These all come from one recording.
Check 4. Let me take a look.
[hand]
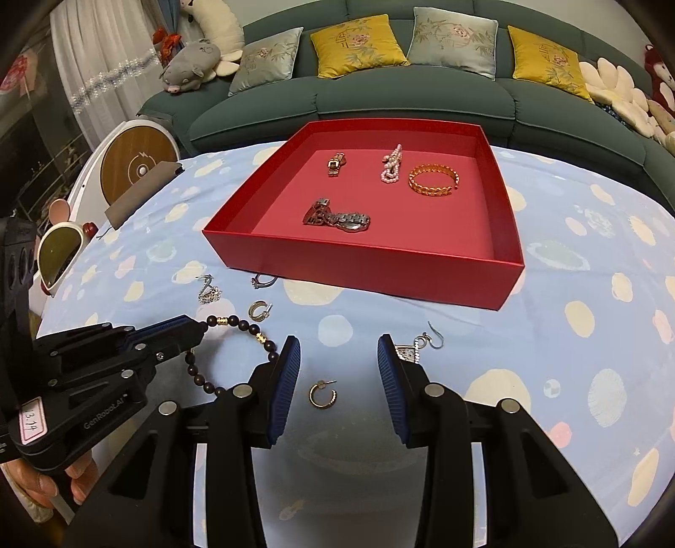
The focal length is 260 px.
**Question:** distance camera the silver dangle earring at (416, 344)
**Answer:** ~16 cm

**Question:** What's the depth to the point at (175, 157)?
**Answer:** ~103 cm

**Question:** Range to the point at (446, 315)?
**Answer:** ~17 cm

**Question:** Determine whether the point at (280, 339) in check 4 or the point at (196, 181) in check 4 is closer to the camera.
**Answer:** the point at (280, 339) in check 4

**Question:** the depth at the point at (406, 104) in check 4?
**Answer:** ~69 cm

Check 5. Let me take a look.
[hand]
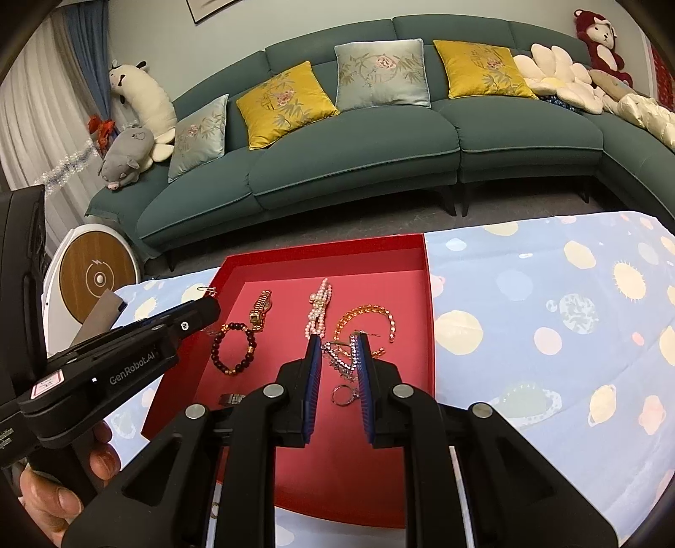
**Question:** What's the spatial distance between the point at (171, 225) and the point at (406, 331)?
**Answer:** ~106 cm

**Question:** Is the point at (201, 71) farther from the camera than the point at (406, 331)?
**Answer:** yes

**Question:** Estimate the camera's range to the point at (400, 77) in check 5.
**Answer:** ~83 cm

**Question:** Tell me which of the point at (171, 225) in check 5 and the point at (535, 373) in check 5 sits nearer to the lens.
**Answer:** the point at (535, 373) in check 5

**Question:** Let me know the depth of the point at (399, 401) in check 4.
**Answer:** ~8 cm

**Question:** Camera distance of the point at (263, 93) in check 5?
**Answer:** ~97 cm

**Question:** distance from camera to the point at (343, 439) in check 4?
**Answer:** ~13 cm

